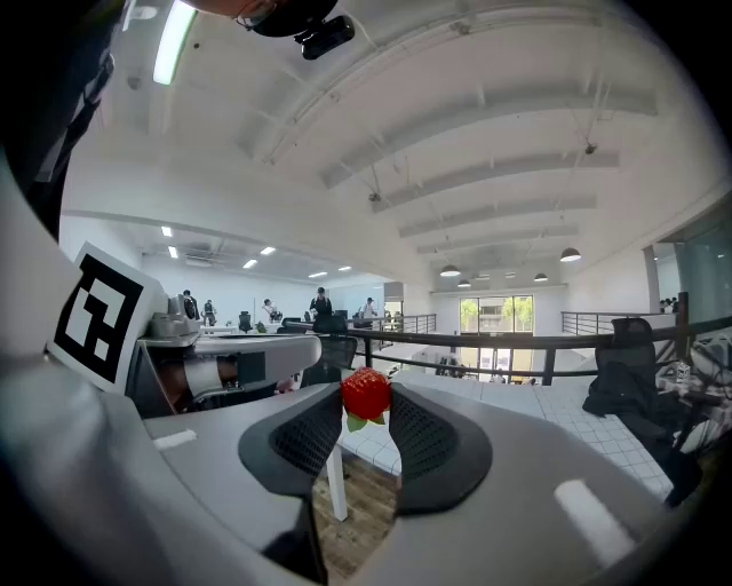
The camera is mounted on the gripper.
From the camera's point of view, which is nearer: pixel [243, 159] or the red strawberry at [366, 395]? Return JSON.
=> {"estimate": "red strawberry at [366, 395]"}
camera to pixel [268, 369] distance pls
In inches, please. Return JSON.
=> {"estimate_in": 4.5}
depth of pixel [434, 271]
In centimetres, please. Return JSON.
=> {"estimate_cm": 726.0}
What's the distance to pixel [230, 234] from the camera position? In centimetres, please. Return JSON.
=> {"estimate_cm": 182.9}
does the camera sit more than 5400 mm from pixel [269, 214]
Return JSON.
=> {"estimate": false}
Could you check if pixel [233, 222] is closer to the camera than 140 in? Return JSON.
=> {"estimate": true}
